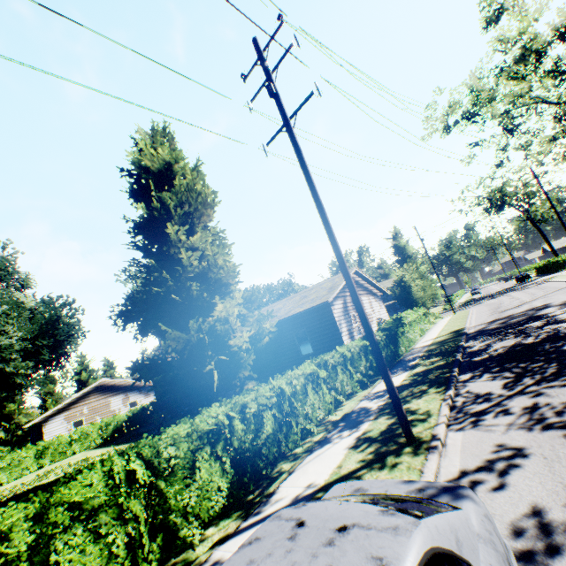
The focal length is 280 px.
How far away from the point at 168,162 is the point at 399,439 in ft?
61.7

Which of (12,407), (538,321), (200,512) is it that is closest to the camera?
(200,512)

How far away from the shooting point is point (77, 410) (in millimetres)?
27938

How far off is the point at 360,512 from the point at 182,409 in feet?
47.7

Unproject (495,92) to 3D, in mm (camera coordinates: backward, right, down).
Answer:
(-20922, 15724, -14090)

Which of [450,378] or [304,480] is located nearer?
[304,480]

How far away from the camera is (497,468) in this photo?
15.3 ft

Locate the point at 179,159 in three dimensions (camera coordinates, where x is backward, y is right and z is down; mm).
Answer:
(-18688, -6862, -8147)

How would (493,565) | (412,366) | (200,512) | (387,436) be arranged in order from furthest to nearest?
(412,366) > (387,436) > (200,512) > (493,565)

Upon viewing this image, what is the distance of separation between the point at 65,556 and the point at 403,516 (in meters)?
4.72

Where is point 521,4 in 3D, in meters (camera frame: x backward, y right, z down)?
(-16.41, 13.82, -16.12)

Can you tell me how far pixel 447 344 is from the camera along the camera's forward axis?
16.3 m

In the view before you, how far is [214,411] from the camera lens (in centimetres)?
689

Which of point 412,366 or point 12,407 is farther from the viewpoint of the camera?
point 12,407

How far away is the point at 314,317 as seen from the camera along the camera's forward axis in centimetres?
1706

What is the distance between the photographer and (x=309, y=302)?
1689 cm

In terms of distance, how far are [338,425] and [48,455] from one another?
2631 centimetres

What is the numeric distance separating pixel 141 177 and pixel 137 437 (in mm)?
19086

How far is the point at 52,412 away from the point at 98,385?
4145 mm

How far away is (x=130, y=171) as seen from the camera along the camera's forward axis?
18.0 metres

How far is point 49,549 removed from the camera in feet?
12.6

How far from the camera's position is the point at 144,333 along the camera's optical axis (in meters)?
38.4

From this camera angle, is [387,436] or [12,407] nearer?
[387,436]
